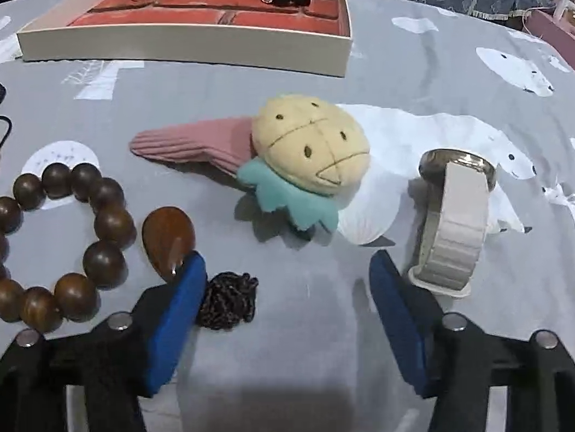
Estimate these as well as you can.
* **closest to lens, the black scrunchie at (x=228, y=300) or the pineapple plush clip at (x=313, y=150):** black scrunchie
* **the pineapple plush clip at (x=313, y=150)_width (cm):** 5.4
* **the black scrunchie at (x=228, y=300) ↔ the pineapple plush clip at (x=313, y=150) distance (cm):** 7.2
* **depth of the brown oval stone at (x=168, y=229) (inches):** 5.6
